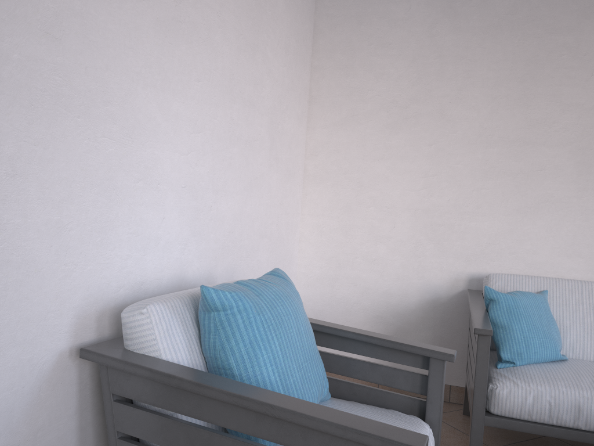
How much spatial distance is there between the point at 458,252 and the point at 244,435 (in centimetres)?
194

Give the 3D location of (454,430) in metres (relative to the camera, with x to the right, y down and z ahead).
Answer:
(0.77, 1.01, 2.50)

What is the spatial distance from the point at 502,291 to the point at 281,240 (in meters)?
1.17

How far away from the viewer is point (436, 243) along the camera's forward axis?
114 inches

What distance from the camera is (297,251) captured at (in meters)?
3.12

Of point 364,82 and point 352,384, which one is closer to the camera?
point 352,384

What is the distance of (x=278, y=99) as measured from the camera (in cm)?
259

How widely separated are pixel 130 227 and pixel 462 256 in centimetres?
198

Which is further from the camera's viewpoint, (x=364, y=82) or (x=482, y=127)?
(x=364, y=82)

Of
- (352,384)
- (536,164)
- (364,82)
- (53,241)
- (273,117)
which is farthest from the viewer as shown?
(364,82)

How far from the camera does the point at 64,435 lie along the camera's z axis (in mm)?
1259

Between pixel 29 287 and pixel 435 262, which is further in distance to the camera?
pixel 435 262

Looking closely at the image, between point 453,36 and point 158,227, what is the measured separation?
2109 mm

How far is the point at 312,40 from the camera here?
3.09 meters

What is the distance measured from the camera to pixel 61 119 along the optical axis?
117cm

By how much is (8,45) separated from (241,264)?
140 centimetres

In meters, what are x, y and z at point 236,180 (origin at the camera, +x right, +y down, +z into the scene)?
(-0.25, -0.18, 2.15)

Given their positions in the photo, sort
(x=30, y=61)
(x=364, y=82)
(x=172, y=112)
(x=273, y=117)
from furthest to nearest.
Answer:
(x=364, y=82) → (x=273, y=117) → (x=172, y=112) → (x=30, y=61)

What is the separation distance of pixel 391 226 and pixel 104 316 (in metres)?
1.93

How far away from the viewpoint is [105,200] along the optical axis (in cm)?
135

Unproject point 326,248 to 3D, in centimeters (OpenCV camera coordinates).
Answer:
(18, 15, 308)

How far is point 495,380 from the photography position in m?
2.10

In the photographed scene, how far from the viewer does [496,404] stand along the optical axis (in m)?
2.06
